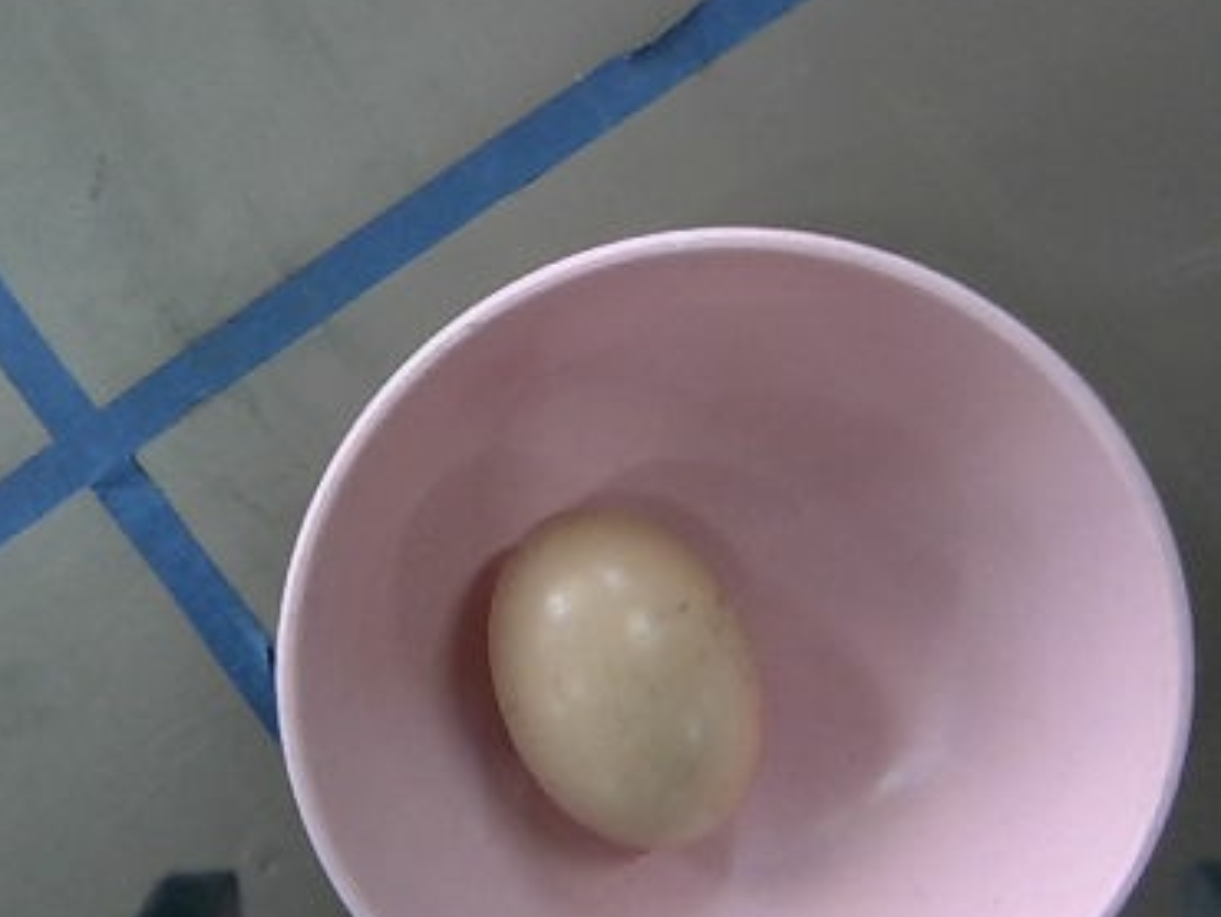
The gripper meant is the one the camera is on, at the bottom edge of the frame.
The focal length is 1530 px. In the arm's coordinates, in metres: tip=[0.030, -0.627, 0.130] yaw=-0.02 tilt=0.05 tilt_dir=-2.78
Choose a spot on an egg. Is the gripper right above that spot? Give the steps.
Egg: pixel (628, 677)
Where the gripper would land: (680, 645)
Gap right in the picture: about -0.008 m
Gap up in the picture: about -0.005 m
Picture right, in the arm's axes = (cos(yaw), sin(yaw)) = (cos(-0.02), sin(-0.02)) = (1.000, -0.020)
Picture up, in the arm's axes = (-sin(yaw), cos(yaw)) = (0.020, 1.000)
Move = gap right * picture right + gap up * picture up = -0.008 * (1.000, -0.020) + (-0.005) * (0.020, 1.000) = (-0.008, -0.005) m
New position = tip + move = (0.030, -0.627) + (-0.008, -0.005) = (0.022, -0.632) m
Distance to move = sqrt((-0.008)^2 + (-0.005)^2) = 0.009 m
Lined up (within 0.02 m)? 0.009 < 0.02, so yes
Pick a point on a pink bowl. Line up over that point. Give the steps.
Pink bowl: pixel (1067, 552)
Where the gripper would land: (680, 645)
Gap right in the picture: about 0.060 m
Gap up in the picture: about 0.016 m
Picture right, in the arm's axes = (cos(yaw), sin(yaw)) = (cos(-0.02), sin(-0.02)) = (1.000, -0.020)
Picture up, in the arm's axes = (-sin(yaw), cos(yaw)) = (0.020, 1.000)
Move = gap right * picture right + gap up * picture up = 0.060 * (1.000, -0.020) + 0.016 * (0.020, 1.000) = (0.060, 0.015) m
New position = tip + move = (0.030, -0.627) + (0.060, 0.015) = (0.090, -0.612) m
Distance to move = sqrt(0.060^2 + 0.015^2) = 0.062 m
Lined up already (within 0.02 m)? 0.062 >= 0.02, so no
